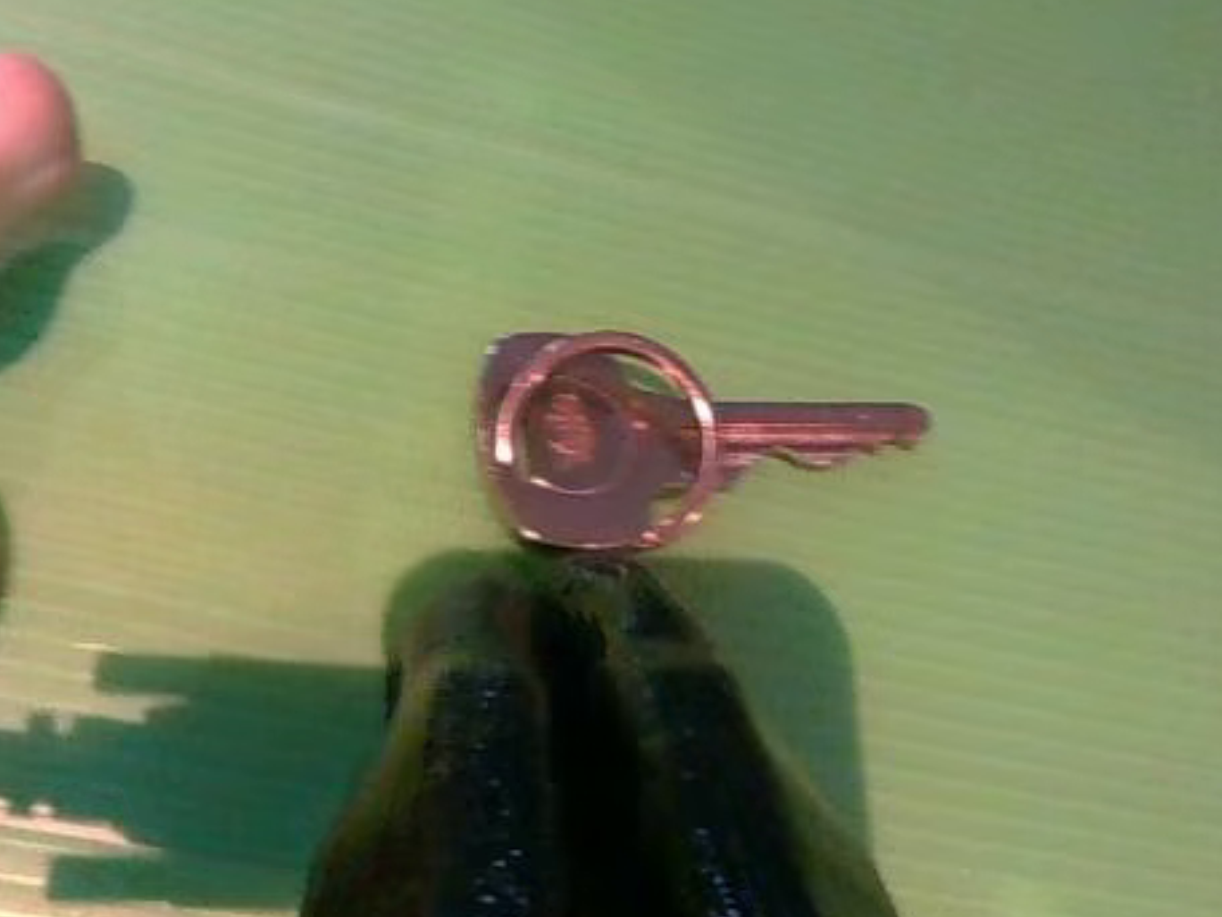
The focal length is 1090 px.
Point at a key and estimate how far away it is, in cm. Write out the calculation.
Position in the image: (606, 441)
Endpoints: (478, 441), (917, 441)
Size in the image = 917 - 478 = 439 px
True size ~ 5.0 cm
Distance from the camera = focal length * true size / size in the image = 1090 * 5.0 / 439 = 12.4 cm
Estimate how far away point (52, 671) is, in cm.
10.3
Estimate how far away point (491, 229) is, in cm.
12.6
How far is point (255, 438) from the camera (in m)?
0.11
